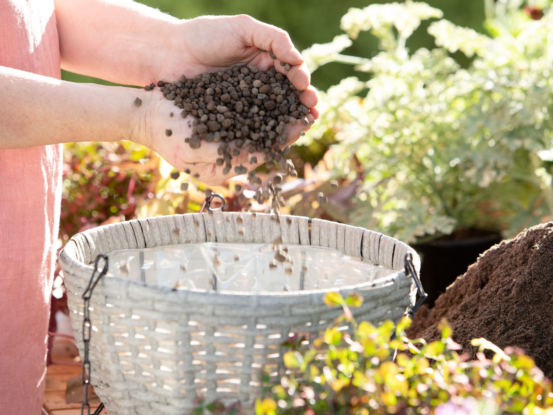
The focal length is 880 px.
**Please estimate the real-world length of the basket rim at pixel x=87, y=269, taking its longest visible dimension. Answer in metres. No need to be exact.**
0.30 m

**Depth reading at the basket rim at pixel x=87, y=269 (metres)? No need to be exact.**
0.72 m

